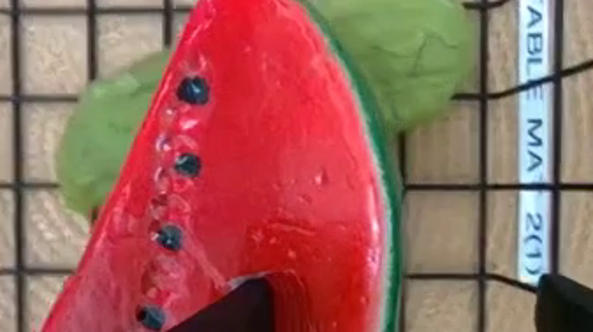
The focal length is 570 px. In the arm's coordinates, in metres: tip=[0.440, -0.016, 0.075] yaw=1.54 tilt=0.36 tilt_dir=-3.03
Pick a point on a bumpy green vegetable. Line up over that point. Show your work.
Bumpy green vegetable: pixel (398, 21)
Where the gripper would land: (402, 303)
Gap right in the image ~ 0.001 m
Gap up in the image ~ 0.067 m
Image right, in the arm's axes = (cos(yaw), sin(yaw)) = (cos(1.54), sin(1.54)) = (0.031, 1.000)
Image up, in the arm's axes = (-sin(yaw), cos(yaw)) = (-1.000, 0.031)
Move = gap right * image right + gap up * image up = 0.001 * (0.031, 1.000) + 0.067 * (-1.000, 0.031) = (-0.067, 0.003) m
New position = tip + move = (0.440, -0.016) + (-0.067, 0.003) = (0.373, -0.013) m
Distance to move = sqrt((-0.067)**2 + 0.003**2) = 0.067 m
Lined up before moving (within 0.02 m)? 0.067 >= 0.02, so no
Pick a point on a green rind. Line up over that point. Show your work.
Green rind: pixel (370, 109)
Where the gripper would land: (402, 303)
Gap right in the image ~ -0.005 m
Gap up in the image ~ 0.036 m
Image right, in the arm's axes = (cos(yaw), sin(yaw)) = (cos(1.54), sin(1.54)) = (0.031, 1.000)
Image up, in the arm's axes = (-sin(yaw), cos(yaw)) = (-1.000, 0.031)
Move = gap right * image right + gap up * image up = -0.005 * (0.031, 1.000) + 0.036 * (-1.000, 0.031) = (-0.036, -0.004) m
New position = tip + move = (0.440, -0.016) + (-0.036, -0.004) = (0.404, -0.020) m
Distance to move = sqrt((-0.036)**2 + (-0.004)**2) = 0.036 m
Lined up before moving (within 0.02 m)? 0.036 >= 0.02, so no
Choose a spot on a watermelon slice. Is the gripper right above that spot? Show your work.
Watermelon slice: pixel (257, 192)
Where the gripper would land: (402, 303)
Gap right in the image ~ -0.026 m
Gap up in the image ~ 0.021 m
Image right, in the arm's axes = (cos(yaw), sin(yaw)) = (cos(1.54), sin(1.54)) = (0.031, 1.000)
Image up, in the arm's axes = (-sin(yaw), cos(yaw)) = (-1.000, 0.031)
Move = gap right * image right + gap up * image up = -0.026 * (0.031, 1.000) + 0.021 * (-1.000, 0.031) = (-0.022, -0.025) m
New position = tip + move = (0.440, -0.016) + (-0.022, -0.025) = (0.418, -0.041) m
Distance to move = sqrt((-0.022)**2 + (-0.025)**2) = 0.033 m
Lined up (within 0.02 m)? 0.033 >= 0.02, so no
